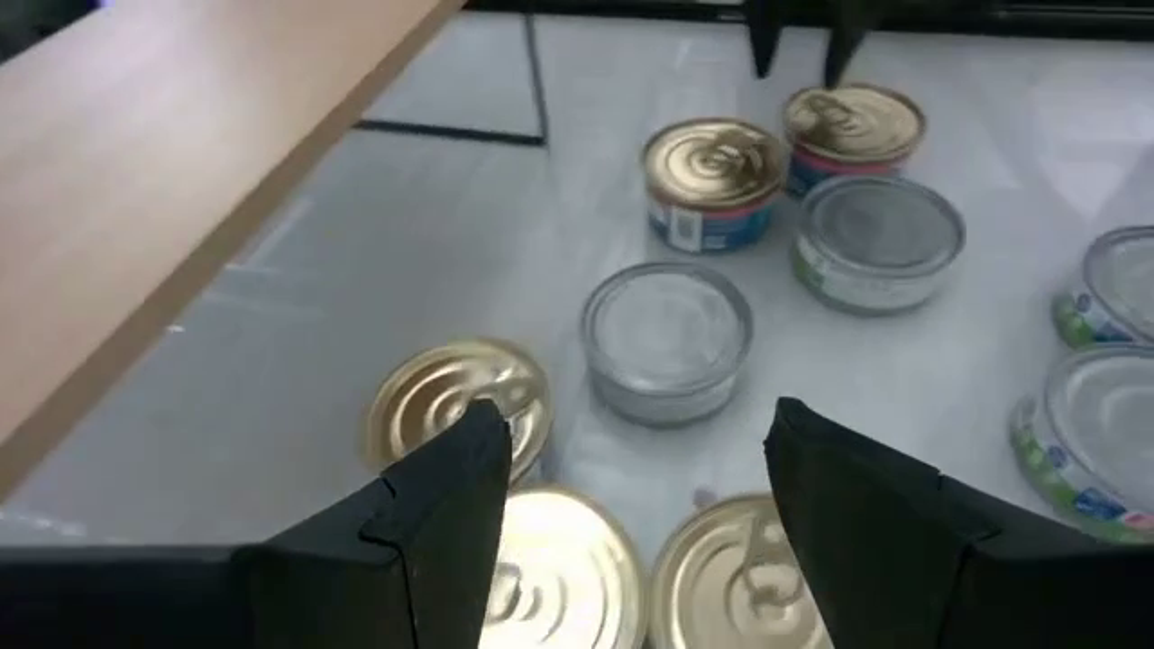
| depth reading for the gold lid at pixel (567, 594) | 0.21 m. |
| grip width for the silver tin at pixel (668, 318) | 0.08 m. |
